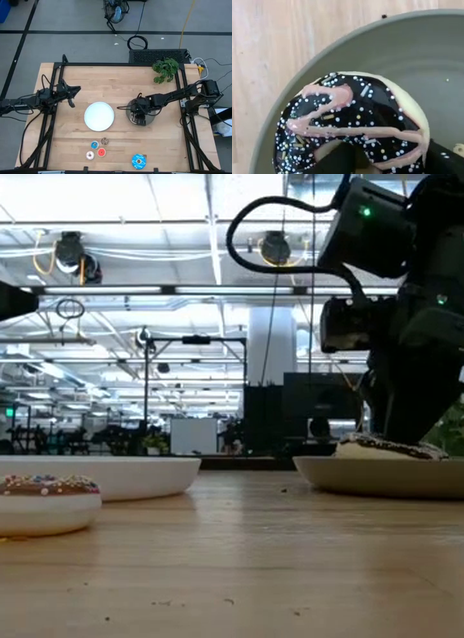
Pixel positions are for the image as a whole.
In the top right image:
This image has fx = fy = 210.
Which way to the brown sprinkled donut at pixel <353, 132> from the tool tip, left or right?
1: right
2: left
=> 2
